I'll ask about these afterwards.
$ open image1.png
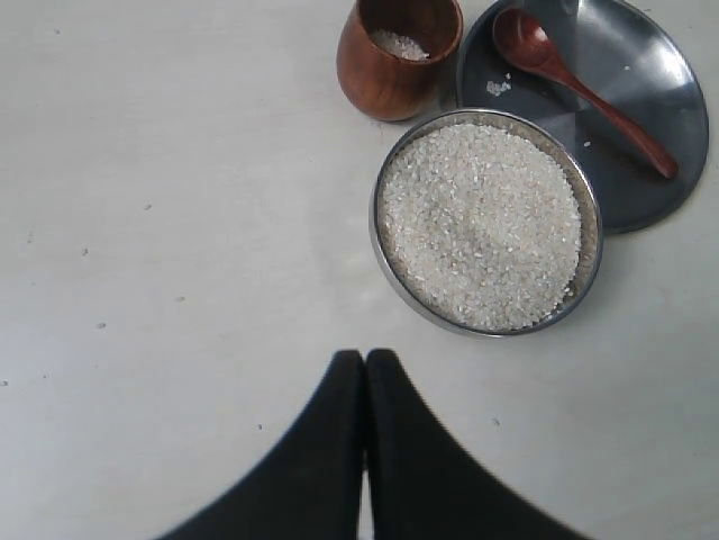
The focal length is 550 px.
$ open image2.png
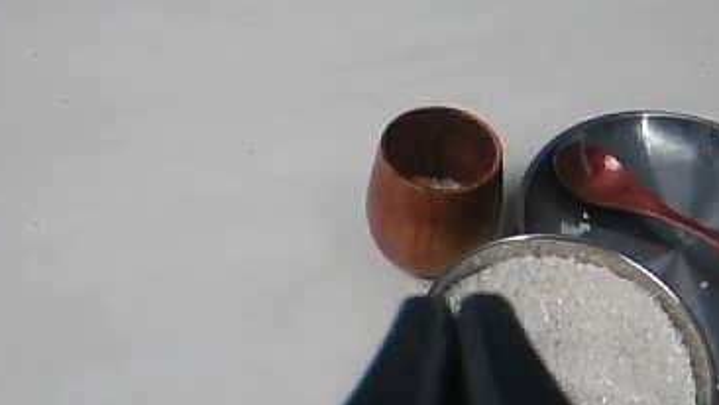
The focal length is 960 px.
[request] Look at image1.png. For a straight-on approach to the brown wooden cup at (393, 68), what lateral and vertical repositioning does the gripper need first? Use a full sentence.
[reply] The in-plane displacement between the gripper axis and the brown wooden cup at (393, 68) amounts to 1.9 cm to the right and 5.5 cm up.
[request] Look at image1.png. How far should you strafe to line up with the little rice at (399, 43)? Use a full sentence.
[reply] Taken left-right from the claw, the little rice at (399, 43) is located 2.7 cm to the right.
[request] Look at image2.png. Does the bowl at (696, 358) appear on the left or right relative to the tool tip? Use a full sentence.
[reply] The bowl at (696, 358) is positioned to the gripper's right.
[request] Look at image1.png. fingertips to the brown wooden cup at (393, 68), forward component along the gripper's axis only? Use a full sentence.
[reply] The fingertips would draw level with the brown wooden cup at (393, 68) after a forward move of 24.1 cm.
